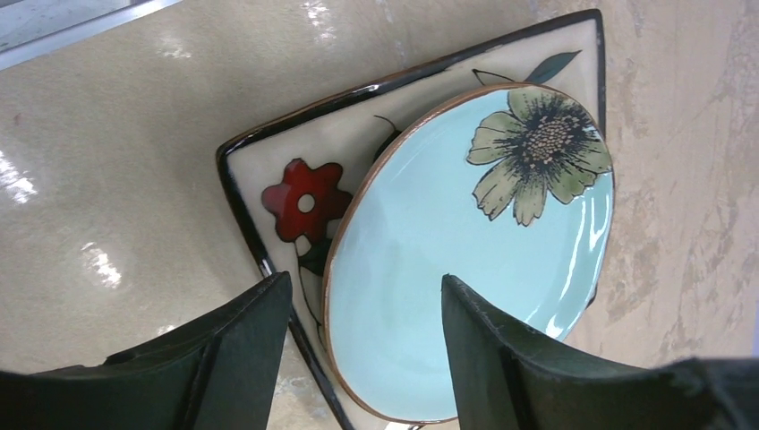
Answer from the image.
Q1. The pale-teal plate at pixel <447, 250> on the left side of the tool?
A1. no

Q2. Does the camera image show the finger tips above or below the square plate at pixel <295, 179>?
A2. below

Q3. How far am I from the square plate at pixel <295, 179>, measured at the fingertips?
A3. 51 mm

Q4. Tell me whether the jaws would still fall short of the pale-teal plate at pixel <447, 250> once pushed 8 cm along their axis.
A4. no

